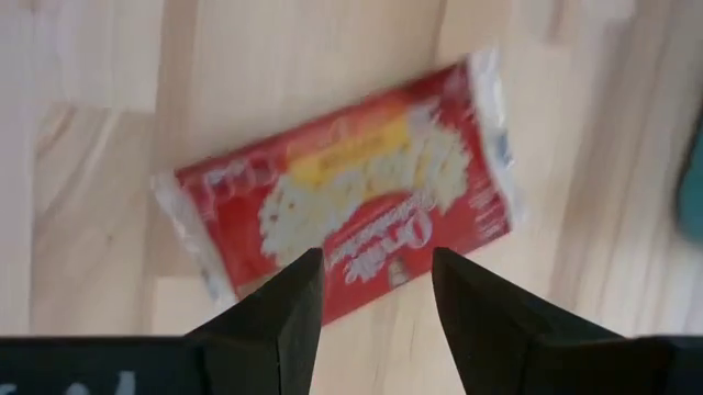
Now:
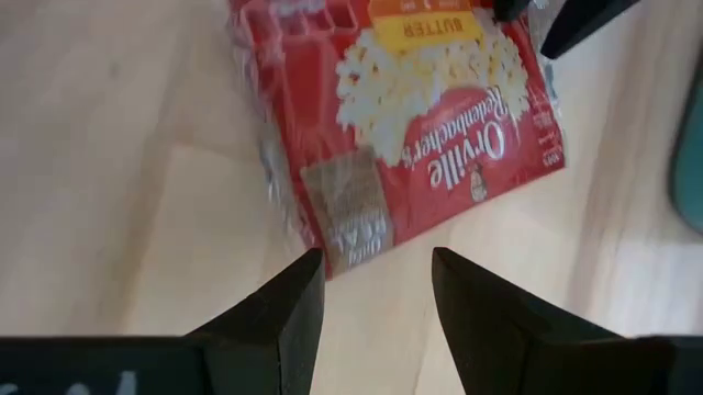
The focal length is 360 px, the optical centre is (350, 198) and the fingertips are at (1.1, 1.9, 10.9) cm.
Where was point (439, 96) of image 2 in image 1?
[354, 209]
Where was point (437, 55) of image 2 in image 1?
[354, 175]
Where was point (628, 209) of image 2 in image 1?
[622, 222]
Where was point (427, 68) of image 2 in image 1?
[343, 190]
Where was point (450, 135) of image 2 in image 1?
[365, 239]
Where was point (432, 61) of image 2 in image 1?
[348, 183]
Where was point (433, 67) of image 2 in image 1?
[349, 187]
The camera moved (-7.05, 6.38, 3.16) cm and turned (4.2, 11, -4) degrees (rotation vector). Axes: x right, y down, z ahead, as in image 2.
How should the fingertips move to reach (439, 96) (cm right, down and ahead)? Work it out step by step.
In image 1: (354, 209)
Lens distortion: small
With the camera's turn undone = (354, 209) rotated by (-4.2, -11, 4) degrees = (282, 234)
Parallax in x = 282 - 439 = -157 px
Pixels from centre = 282 - 350 = -68 px
Depth = (focal length × move right - pixels from centre × move ahead) / parallax = (360 × (-7.05) - (-68) × 3.16) / (-157) = (-2538 - (-214.88)) / (-157) = -2323.12 / (-157) = 14.8 cm
Right of the camera = (x - centre x) × depth / focal length = (439 - 350) × 14.8 / 360 = 3.7 cm
Down from the camera = (y - centre y) × depth / focal length = (96 - 198) × 14.8 / 360 = -4.2 cm
From the fingertips = (right, down, depth) - fingertips = (3.7, -4.2, 14.8) - (1.1, 1.9, 10.9) = (2.6, -6.1, 3.9) cm
Between the fingers? no
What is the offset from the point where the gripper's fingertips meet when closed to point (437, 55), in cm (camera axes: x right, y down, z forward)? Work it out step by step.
In image 1: (354, 175)
Lens distortion: small
With the camera's turn undone = (354, 175) rotated by (-4.2, -11, 4) degrees = (285, 199)
Parallax in x = 285 - 437 = -152 px
Pixels from centre = 285 - 350 = -65 px
Depth = (focal length × move right - pixels from centre × move ahead) / parallax = (360 × (-7.05) - (-65) × 3.16) / (-152) = (-2538 - (-205.4)) / (-152) = -2332.6 / (-152) = 15.3 cm
Right of the camera = (x - centre x) × depth / focal length = (437 - 350) × 15.3 / 360 = 3.7 cm
Down from the camera = (y - centre y) × depth / focal length = (55 - 198) × 15.3 / 360 = -6.1 cm
From the fingertips = (right, down, depth) - fingertips = (3.7, -6.1, 15.3) - (1.1, 1.9, 10.9) = (2.6, -8.0, 4.4) cm
Between the fingers? no
